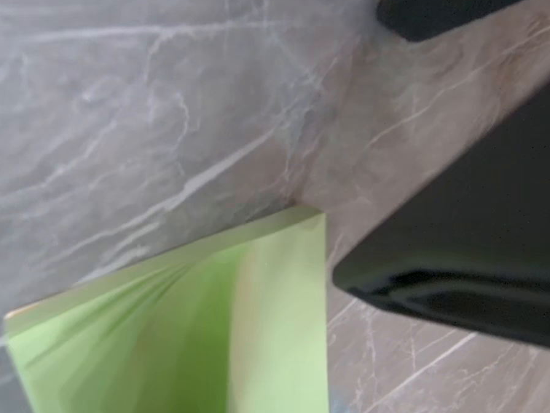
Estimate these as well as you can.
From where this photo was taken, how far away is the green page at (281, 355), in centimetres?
11.9 centimetres

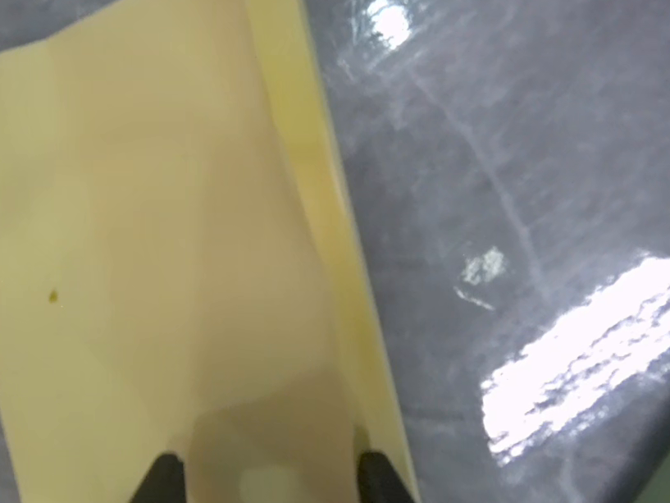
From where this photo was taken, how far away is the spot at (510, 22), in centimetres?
10.0 centimetres

